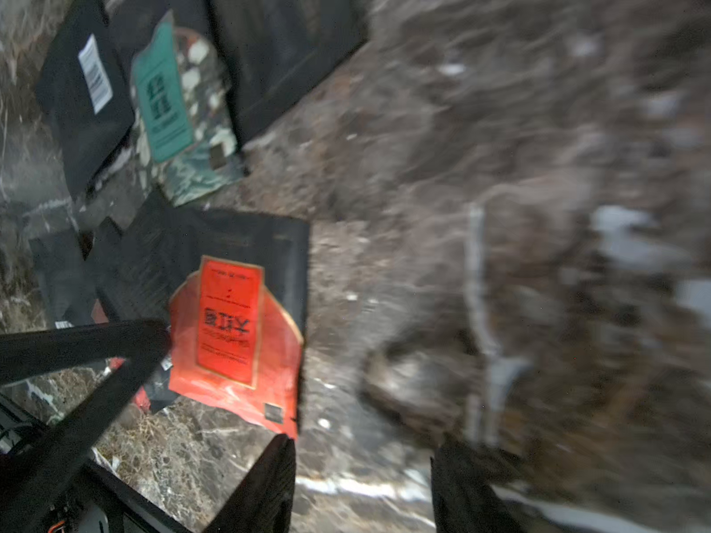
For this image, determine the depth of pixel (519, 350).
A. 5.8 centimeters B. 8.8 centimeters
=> B
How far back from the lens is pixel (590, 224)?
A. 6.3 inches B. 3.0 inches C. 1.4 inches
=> B
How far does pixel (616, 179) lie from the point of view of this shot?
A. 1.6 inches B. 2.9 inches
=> B
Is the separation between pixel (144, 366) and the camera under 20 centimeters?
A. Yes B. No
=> A
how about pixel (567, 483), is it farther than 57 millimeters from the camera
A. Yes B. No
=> A
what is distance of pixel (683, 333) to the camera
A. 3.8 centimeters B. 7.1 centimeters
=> B
